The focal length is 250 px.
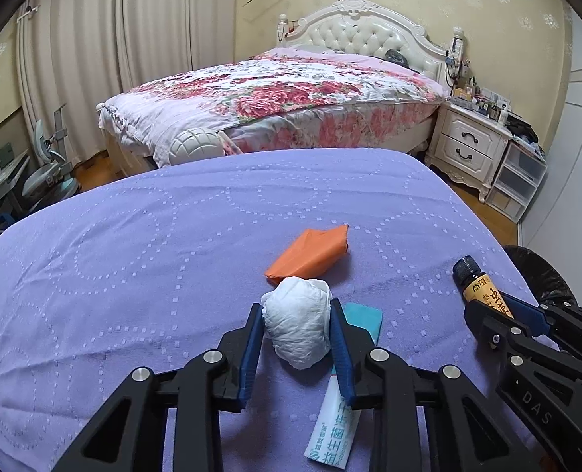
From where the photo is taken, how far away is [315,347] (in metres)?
0.10

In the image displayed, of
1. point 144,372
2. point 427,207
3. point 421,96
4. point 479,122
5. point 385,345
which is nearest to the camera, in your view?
point 144,372

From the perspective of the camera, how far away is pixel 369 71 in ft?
3.92

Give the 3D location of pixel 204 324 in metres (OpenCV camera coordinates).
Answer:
(-0.051, 0.051, 0.131)

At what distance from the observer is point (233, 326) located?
13.1cm

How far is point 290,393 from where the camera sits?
10.4 centimetres

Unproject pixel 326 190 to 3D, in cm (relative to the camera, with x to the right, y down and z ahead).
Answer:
(3.3, -4.3, 22.7)

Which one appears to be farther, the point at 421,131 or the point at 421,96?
the point at 421,131

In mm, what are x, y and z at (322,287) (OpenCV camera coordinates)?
(15, 24, 113)

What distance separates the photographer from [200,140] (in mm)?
322

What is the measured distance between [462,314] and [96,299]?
0.26 metres

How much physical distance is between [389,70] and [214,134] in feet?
4.80

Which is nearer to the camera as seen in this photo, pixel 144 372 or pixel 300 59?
pixel 144 372

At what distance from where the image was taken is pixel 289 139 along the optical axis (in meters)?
0.51

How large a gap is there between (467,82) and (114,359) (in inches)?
86.35

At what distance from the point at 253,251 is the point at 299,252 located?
0.121 ft

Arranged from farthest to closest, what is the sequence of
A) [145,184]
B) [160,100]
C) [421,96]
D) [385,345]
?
1. [421,96]
2. [160,100]
3. [145,184]
4. [385,345]

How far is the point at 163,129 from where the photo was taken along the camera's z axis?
0.38 metres

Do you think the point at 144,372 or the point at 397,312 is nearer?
the point at 144,372

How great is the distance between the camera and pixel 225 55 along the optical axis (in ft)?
7.51

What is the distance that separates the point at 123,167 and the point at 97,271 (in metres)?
1.69

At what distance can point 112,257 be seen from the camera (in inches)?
6.56

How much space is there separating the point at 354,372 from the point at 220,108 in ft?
1.60
